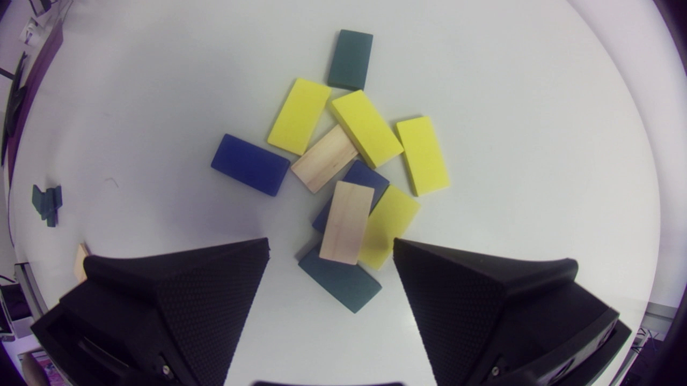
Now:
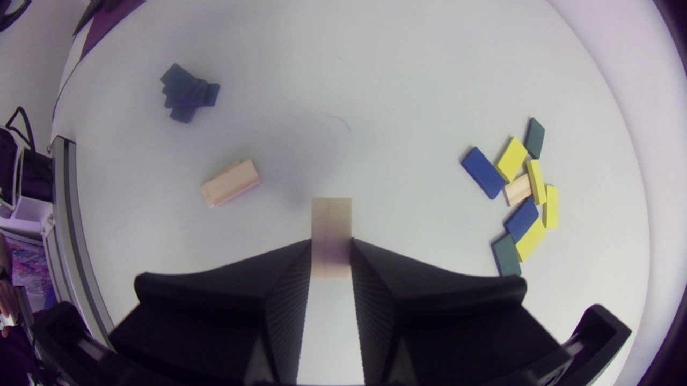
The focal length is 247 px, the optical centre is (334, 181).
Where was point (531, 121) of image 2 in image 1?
[340, 36]
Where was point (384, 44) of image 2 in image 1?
[137, 69]
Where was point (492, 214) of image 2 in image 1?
[286, 216]
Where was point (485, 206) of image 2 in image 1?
[270, 208]
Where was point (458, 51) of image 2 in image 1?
[215, 15]
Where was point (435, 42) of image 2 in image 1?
[187, 25]
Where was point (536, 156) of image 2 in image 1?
[358, 85]
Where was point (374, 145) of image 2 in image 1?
[135, 191]
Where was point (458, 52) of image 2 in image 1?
[214, 18]
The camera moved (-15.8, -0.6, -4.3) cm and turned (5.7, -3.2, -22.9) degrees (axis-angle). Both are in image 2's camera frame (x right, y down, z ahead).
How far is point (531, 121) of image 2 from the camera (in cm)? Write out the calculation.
Match in image 1: (340, 36)
Lens distortion: too large to triangulate
Depth ≈ 18.5 cm
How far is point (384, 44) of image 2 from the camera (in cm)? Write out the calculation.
Match in image 1: (137, 69)
Lens distortion: too large to triangulate
Depth ≈ 20.2 cm
